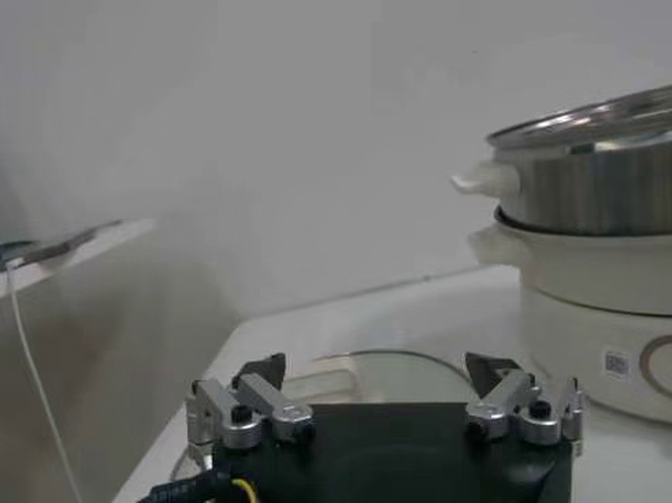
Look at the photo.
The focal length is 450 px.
Point (309, 77) or the lid at (377, 376), farther from camera?
Options: the lid at (377, 376) | point (309, 77)
point (309, 77)
At what distance from the camera does point (266, 272) appear?
Options: 142.5 centimeters | 76.0 centimeters
76.0 centimeters
i need the depth for point (238, 194)
Options: 124.8 centimeters | 25.1 centimeters | 73.1 centimeters | 42.8 centimeters
73.1 centimeters
Guess how far point (593, 256) is from the lens.
Options: 15.0 centimeters | 29.4 centimeters
29.4 centimeters
Can you estimate how far the lid at (377, 376) is from point (238, 194)?
Options: 39.2 centimeters | 63.5 centimeters
39.2 centimeters
How much distance separates the camera from point (115, 462)?
Options: 47.9 centimeters | 89.0 centimeters
89.0 centimeters
